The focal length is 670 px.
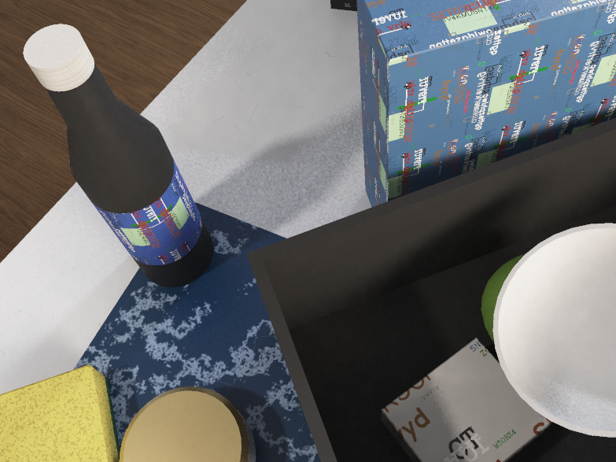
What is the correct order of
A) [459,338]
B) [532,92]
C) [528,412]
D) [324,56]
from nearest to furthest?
[532,92], [528,412], [459,338], [324,56]

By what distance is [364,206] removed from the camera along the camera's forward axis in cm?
54.1

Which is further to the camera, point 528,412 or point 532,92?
point 528,412

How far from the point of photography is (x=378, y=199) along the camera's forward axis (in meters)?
0.492

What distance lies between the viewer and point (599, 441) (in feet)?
1.427

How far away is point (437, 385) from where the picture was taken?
43.3 cm

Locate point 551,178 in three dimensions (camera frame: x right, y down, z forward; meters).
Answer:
(0.159, -0.034, 0.436)

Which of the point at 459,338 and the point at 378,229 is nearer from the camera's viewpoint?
the point at 378,229

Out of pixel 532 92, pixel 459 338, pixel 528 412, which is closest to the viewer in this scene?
pixel 532 92

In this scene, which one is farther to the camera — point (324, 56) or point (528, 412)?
point (324, 56)

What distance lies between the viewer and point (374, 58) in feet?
1.210

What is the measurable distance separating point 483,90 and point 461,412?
199mm

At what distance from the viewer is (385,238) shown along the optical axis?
0.425 metres

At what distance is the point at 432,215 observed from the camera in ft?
1.379

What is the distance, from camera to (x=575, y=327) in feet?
1.294

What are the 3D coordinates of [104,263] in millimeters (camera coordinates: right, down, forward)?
(-165, 26, 540)

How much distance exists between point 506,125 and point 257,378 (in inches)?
9.57

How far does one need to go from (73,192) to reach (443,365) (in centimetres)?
34.4

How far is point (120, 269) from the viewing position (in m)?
0.536

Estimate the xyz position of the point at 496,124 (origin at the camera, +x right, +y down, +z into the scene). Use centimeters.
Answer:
(11.5, -6.5, 40.9)

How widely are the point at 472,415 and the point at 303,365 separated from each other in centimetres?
12.3

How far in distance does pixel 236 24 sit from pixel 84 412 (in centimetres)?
39.3

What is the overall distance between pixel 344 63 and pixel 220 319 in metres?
0.267
